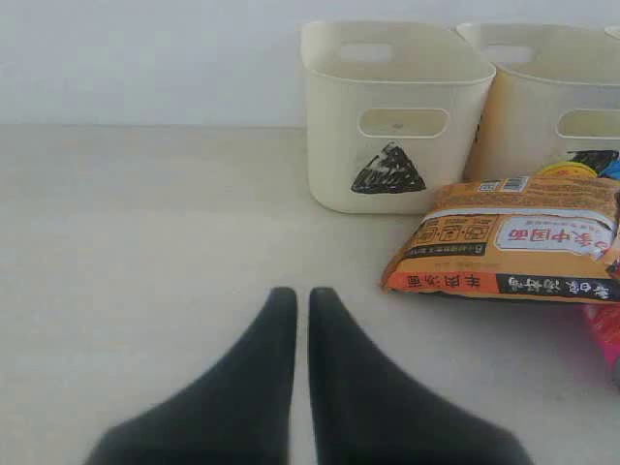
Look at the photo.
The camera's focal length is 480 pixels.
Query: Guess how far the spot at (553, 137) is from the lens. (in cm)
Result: 43.6
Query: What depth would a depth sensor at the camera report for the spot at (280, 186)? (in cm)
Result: 52.4
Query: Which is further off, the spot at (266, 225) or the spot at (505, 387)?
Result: spot at (266, 225)
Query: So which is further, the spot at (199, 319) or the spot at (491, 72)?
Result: spot at (491, 72)
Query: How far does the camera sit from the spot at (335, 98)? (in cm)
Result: 40.2
